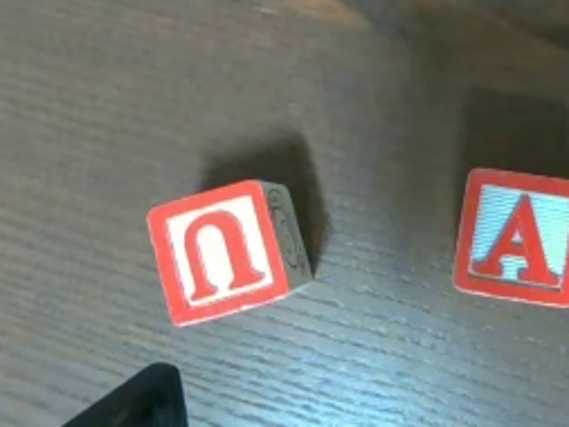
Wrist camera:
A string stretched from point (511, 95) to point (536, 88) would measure 0.7 centimetres.
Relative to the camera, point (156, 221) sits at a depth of 19.0 centimetres.
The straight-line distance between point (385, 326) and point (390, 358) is 0.9 centimetres.
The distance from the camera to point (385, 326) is 20.7 centimetres.
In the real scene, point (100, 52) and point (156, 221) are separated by 6.7 centimetres, point to point.
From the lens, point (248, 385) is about 21.6 centimetres away.
